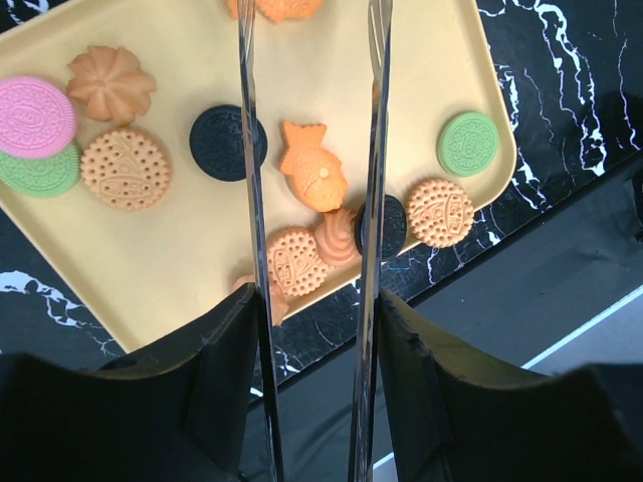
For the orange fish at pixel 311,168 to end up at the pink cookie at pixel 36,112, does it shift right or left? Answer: left
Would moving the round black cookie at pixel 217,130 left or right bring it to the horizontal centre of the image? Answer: right
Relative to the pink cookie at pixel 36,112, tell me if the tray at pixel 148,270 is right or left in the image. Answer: right
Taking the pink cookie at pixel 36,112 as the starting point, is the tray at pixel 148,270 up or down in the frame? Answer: down
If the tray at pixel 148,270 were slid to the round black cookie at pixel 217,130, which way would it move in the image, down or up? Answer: up
